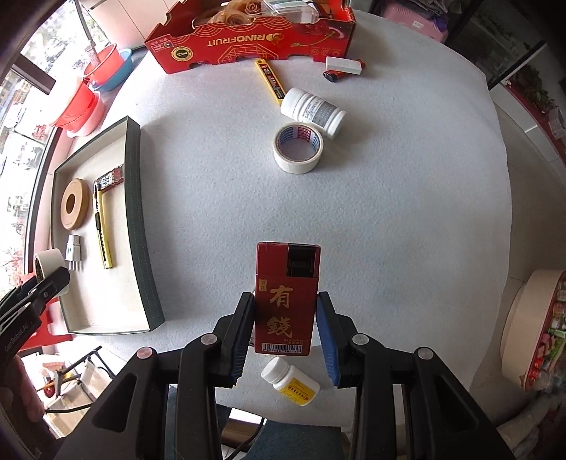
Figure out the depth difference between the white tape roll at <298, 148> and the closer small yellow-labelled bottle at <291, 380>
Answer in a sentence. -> Depth-wise, the white tape roll at <298, 148> exceeds the small yellow-labelled bottle at <291, 380> by 40 mm.
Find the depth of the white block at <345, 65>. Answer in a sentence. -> In this image, the depth of the white block at <345, 65> is roughly 220 mm.
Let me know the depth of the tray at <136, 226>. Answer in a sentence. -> The camera sees the tray at <136, 226> at a depth of 217 mm.
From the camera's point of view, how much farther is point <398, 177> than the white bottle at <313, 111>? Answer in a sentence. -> The depth of point <398, 177> minus the depth of the white bottle at <313, 111> comes out to 33 mm.
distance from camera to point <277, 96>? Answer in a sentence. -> Relative to the camera, point <277, 96> sits at a depth of 231 mm.
